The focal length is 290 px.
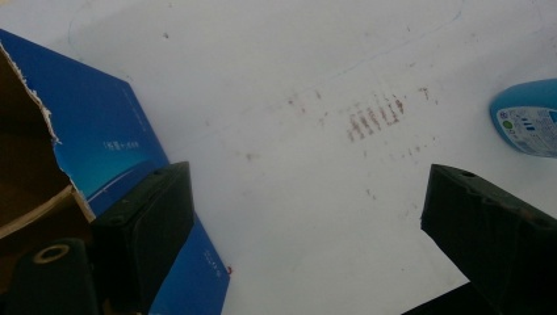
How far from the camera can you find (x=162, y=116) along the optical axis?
1.014 ft

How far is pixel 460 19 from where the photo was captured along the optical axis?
0.320 m

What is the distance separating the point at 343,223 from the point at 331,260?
0.047 metres

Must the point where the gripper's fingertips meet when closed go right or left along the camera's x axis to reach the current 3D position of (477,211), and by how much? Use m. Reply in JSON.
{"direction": "right", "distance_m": 0.041}

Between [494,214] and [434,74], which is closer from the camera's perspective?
[494,214]

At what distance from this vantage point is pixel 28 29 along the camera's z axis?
29.3 cm

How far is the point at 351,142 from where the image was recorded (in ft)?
1.068

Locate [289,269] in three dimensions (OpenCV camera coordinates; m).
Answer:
(0.013, 0.132, 0.336)

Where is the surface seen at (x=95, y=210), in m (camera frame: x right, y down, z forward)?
(-0.102, 0.029, 0.157)

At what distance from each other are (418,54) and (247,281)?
1.073ft

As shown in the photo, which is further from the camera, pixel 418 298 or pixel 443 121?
pixel 418 298

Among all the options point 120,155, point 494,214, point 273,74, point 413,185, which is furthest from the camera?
point 413,185

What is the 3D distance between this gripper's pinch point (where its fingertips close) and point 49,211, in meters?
0.152

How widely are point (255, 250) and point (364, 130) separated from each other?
7.34 inches

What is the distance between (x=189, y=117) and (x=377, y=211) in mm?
241

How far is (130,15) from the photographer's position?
29.8 cm

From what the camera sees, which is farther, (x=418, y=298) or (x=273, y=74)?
(x=418, y=298)

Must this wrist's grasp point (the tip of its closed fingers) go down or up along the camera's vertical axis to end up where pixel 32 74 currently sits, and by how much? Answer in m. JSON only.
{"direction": "up", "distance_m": 0.054}

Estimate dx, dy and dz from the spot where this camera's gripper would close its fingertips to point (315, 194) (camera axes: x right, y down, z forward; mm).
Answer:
(33, 35, 216)

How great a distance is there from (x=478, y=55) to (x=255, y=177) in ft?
0.959

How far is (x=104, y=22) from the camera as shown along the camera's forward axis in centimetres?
29.7

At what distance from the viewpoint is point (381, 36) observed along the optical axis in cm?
31.6

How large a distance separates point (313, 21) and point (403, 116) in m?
0.147

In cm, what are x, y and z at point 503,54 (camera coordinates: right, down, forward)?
(26.0, -12.0, 32.7)

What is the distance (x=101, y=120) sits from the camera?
0.209 metres

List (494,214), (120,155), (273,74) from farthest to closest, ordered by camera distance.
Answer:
(273,74), (120,155), (494,214)

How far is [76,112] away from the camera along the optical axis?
7.19 inches
